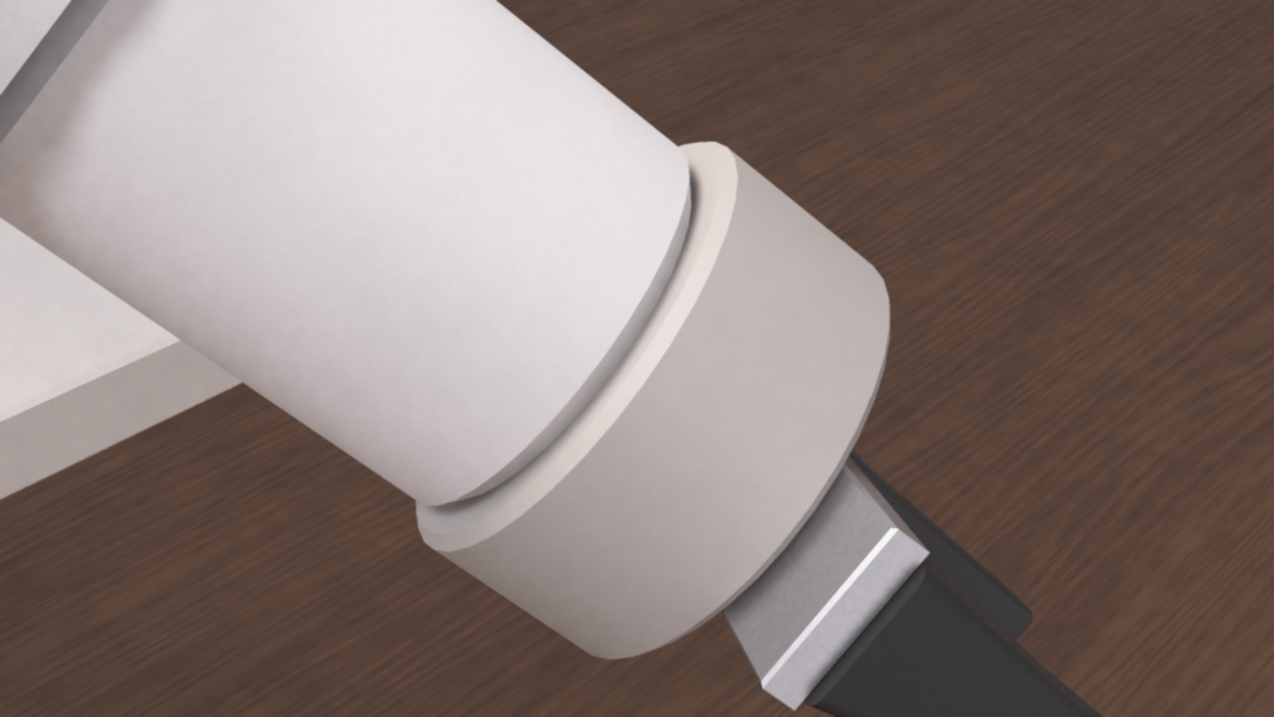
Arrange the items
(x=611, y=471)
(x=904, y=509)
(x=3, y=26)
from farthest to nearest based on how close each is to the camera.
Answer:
(x=904, y=509) > (x=611, y=471) > (x=3, y=26)

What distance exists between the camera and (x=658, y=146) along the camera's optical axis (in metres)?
0.24

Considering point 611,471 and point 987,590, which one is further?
point 987,590

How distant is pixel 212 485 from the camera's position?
1.84 metres

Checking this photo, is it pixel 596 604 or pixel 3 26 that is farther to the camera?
pixel 596 604

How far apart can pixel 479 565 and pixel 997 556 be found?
1.64 meters

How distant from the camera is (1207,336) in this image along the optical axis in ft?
7.26

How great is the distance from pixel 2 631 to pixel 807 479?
1542mm

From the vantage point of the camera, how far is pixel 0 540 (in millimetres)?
1749

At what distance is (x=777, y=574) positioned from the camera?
0.747 ft

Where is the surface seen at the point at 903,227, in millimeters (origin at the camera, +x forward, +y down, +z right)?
(2401, -166, 338)

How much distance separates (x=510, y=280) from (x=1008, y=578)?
163.4 centimetres

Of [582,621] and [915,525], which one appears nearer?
[582,621]

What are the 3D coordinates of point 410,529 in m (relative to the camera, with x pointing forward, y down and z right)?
(1.802, 0.163, -0.216)

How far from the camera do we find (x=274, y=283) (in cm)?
21.3

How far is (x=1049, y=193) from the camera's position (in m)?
2.51

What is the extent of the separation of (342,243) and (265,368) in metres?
0.02

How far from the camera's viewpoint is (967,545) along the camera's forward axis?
6.017ft

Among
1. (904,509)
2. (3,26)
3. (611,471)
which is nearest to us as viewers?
(3,26)

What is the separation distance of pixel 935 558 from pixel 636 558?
0.09 metres

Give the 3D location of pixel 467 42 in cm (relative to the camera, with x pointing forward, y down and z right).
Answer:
(21.9, -3.7, -2.0)

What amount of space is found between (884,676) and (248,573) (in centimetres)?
157.0

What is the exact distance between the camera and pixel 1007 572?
1.80m
